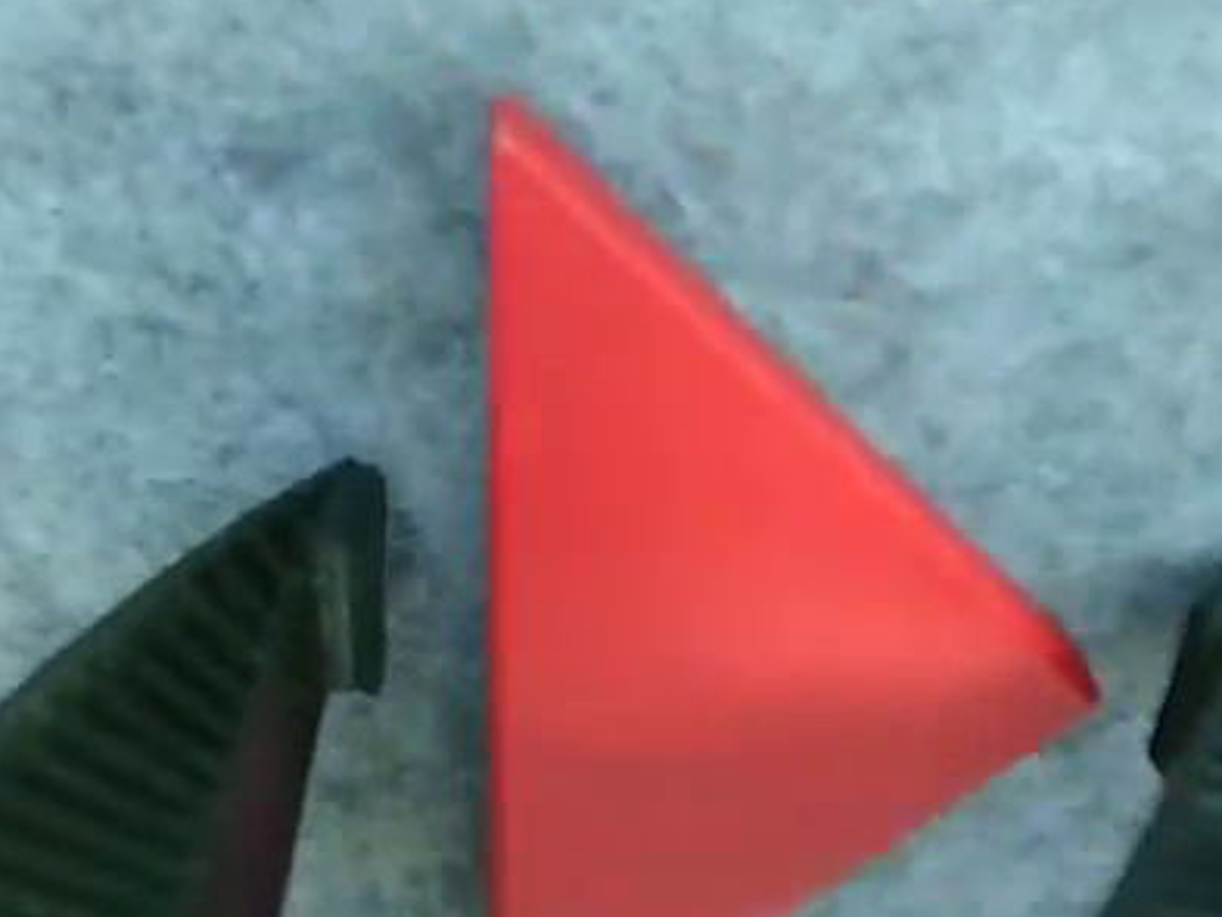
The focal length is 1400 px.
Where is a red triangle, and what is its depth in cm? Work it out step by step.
Pixel: (757, 660)
Opposite edges: (492, 551), (977, 551)
Size in the image = 977 − 492 = 485 px
Actual size ≈ 3.7 cm
Distance from the camera = focal length × actual size / size in the image = 1400 × 3.7 / 485 = 10.7 cm
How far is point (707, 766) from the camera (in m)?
0.109
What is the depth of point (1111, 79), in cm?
9.8
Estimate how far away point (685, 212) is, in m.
0.103
